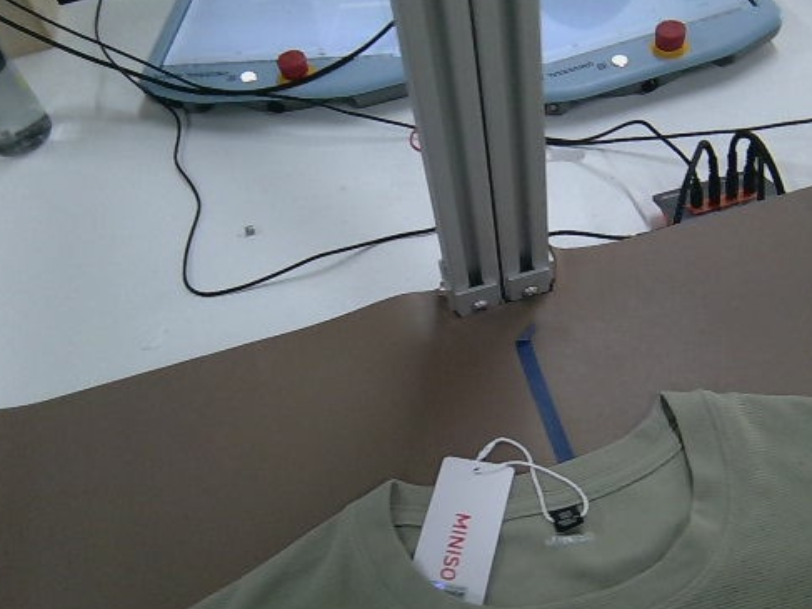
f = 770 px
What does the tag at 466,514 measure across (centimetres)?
about 4.0 cm
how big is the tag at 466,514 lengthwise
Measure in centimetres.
about 7.3 cm
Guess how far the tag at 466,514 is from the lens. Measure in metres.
about 0.413 m
